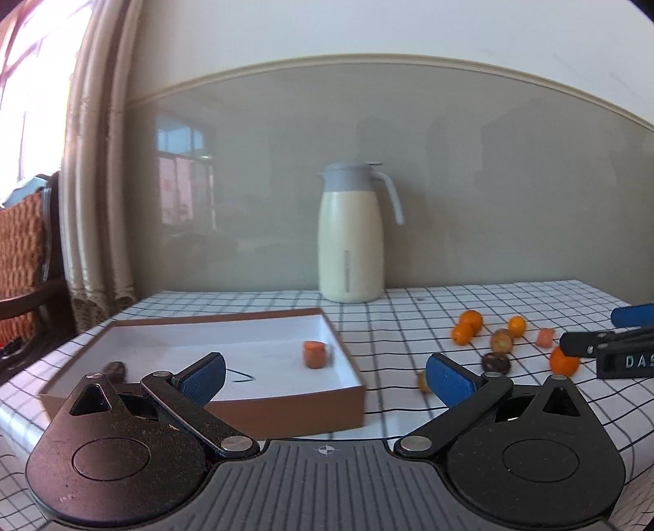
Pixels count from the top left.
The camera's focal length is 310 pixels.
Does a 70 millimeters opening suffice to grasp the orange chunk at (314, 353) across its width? Yes.
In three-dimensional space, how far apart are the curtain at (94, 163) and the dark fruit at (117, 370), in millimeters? 607 millimeters.
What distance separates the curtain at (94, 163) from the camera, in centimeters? 57.4 centimeters.
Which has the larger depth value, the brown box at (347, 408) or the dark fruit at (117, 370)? The dark fruit.
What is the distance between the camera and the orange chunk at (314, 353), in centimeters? 36.1 centimeters.
